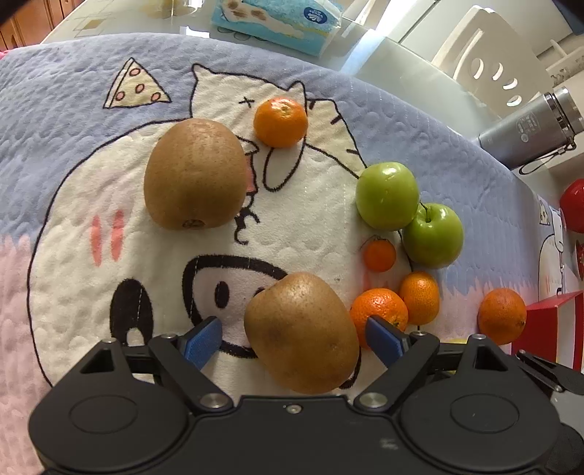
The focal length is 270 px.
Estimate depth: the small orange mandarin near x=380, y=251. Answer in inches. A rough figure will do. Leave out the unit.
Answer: 7
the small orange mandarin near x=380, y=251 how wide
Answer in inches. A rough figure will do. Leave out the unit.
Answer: 1
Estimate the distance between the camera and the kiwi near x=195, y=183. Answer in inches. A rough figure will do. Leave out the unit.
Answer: 5
